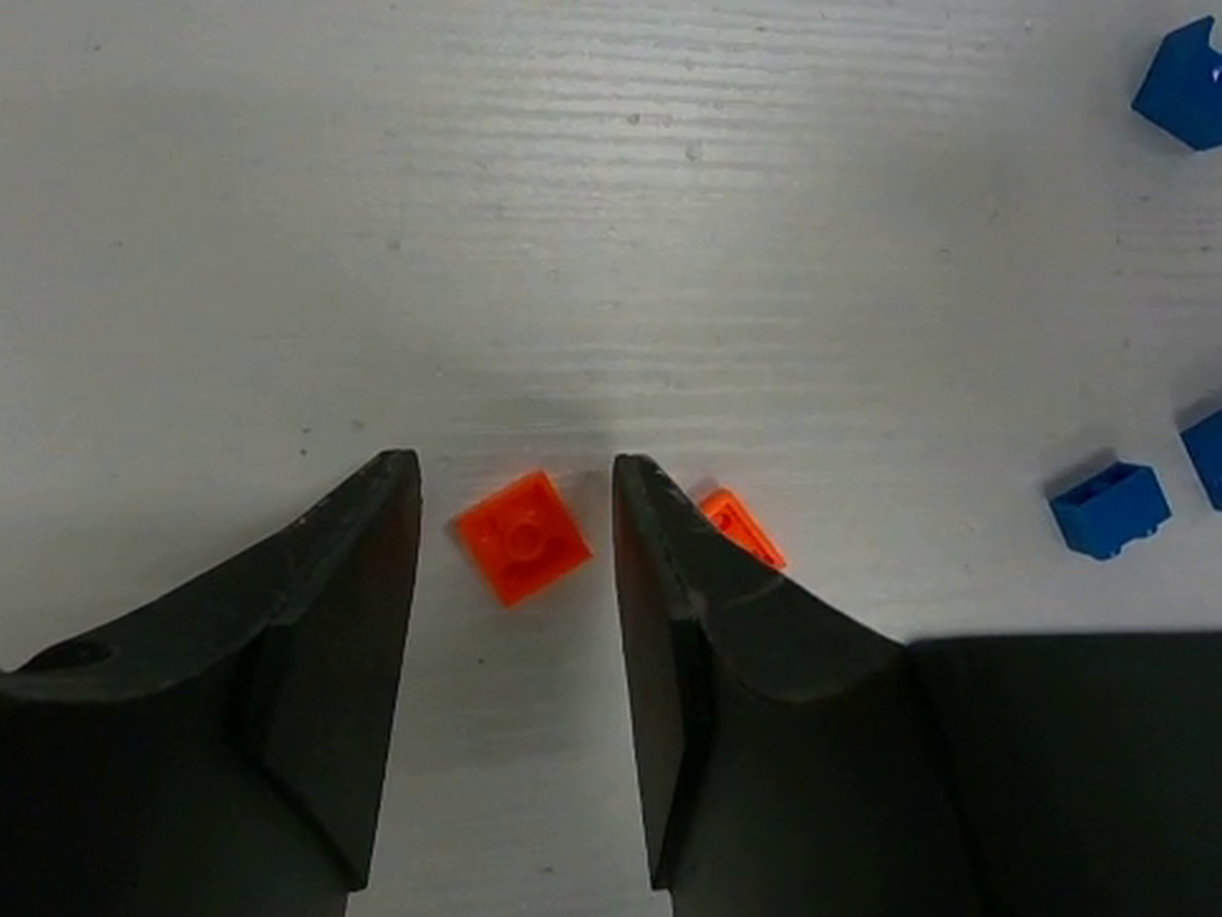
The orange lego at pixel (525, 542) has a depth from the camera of 15 cm.
